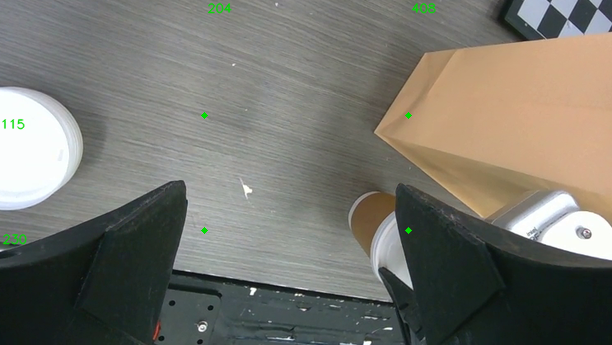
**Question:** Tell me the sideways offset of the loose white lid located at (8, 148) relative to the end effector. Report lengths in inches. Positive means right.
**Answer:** -8.4

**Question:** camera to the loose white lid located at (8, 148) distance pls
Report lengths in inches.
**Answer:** 10.4

